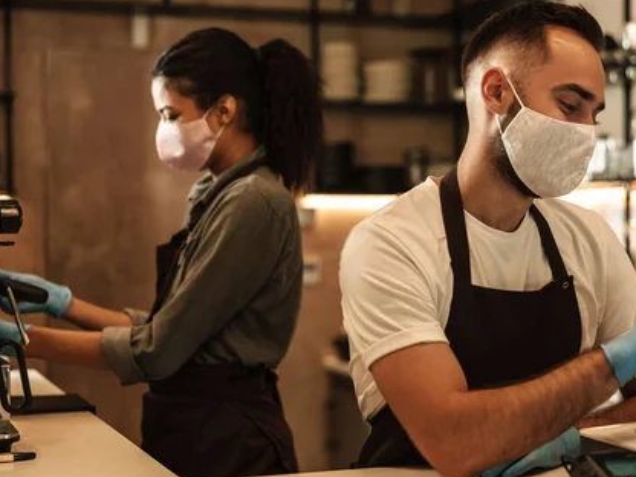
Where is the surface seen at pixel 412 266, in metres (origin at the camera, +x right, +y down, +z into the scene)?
(0.15, 0.04, 1.92)

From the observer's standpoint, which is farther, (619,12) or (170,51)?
(619,12)

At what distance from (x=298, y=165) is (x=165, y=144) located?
0.33 meters

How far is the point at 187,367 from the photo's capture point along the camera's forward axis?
269 cm

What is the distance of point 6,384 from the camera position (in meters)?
2.12

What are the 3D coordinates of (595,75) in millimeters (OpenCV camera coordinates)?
(456, -268, 1973)

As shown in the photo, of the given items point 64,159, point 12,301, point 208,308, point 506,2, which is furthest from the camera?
point 506,2

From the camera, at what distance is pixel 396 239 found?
6.38 feet

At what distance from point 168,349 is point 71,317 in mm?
562

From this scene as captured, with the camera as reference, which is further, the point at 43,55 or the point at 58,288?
the point at 43,55

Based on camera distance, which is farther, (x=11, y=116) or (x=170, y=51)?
(x=11, y=116)

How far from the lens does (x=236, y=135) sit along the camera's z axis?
2.90m

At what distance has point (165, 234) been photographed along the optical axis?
487 cm

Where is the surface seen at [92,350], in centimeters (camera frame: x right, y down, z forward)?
(-51, 25, 276)

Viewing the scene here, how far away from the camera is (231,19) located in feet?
19.2

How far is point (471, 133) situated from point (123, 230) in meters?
2.89

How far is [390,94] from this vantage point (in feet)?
19.3

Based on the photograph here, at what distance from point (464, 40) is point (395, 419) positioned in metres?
4.42

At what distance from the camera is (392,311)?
186 centimetres

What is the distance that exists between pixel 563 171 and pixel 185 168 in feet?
4.06

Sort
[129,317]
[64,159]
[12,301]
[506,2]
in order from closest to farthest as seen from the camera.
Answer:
[12,301] < [129,317] < [64,159] < [506,2]

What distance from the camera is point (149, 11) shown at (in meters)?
5.67

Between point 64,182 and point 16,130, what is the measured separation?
88 centimetres
